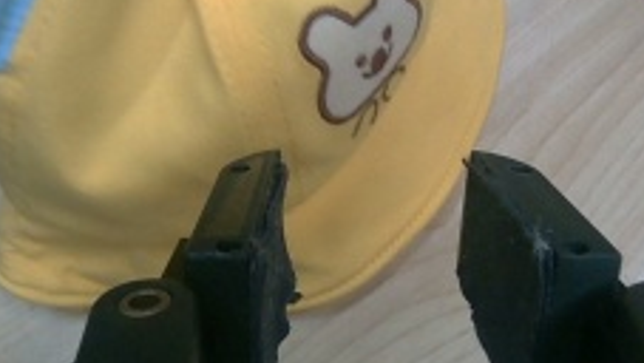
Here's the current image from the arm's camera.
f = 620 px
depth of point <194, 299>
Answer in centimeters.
It's about 8 centimeters away.
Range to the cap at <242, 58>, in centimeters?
Approximately 16 centimeters.
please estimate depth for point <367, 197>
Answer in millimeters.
About 214 millimeters from the camera.
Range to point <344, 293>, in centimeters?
Roughly 22 centimeters.
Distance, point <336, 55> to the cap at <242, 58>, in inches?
Best guess: 1 inch.
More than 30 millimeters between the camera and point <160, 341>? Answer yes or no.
Yes
